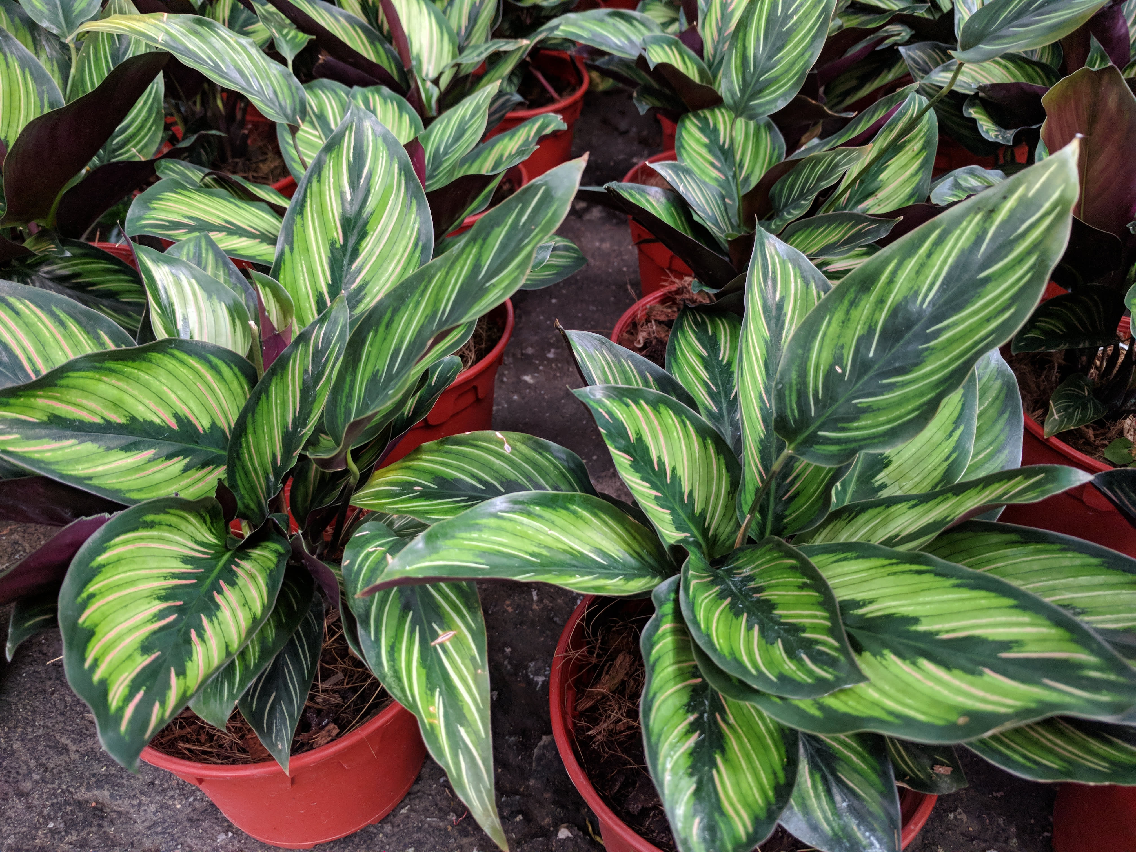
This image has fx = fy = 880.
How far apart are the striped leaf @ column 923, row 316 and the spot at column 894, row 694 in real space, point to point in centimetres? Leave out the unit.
16.0
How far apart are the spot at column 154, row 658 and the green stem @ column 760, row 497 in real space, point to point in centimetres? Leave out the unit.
29.5
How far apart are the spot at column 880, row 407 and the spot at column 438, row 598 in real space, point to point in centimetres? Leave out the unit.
24.3
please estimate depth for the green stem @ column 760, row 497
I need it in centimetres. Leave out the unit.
45.2
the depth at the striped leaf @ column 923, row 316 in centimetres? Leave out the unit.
37.9
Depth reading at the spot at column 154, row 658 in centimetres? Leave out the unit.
38.7
